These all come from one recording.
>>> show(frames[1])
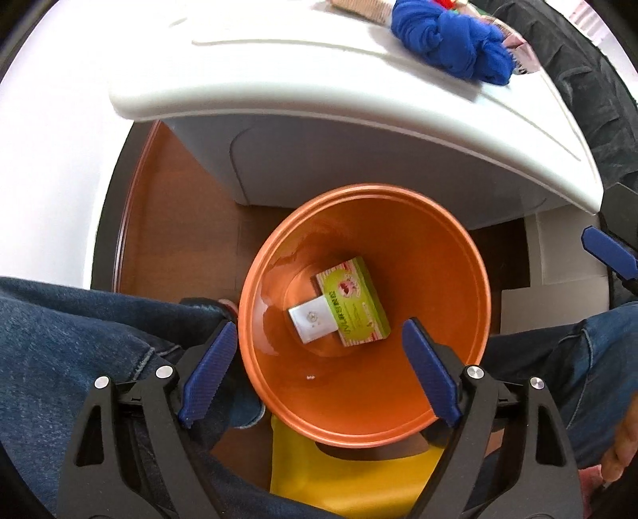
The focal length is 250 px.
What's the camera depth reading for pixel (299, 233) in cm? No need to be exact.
20
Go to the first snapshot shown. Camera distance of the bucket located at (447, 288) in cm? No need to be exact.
26
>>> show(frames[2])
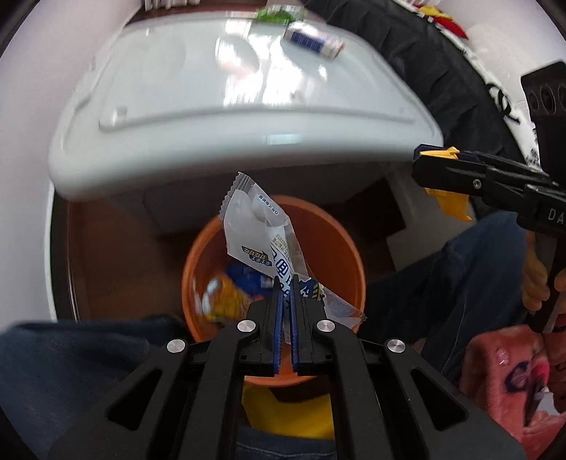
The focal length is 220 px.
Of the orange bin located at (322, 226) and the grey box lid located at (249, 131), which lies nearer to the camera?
grey box lid
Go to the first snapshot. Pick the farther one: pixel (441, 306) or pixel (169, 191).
pixel (169, 191)
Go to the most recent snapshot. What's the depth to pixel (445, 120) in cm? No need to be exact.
35
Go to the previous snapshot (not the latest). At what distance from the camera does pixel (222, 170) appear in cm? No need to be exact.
27
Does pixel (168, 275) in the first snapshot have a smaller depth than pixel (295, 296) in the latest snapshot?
No
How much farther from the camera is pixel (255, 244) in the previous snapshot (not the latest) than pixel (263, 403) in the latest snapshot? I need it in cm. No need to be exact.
13
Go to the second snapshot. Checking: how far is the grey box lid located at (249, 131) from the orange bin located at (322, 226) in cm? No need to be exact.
17
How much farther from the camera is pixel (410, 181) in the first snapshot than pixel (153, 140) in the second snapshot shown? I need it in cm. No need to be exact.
10
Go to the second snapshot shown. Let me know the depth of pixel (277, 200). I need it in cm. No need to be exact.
29
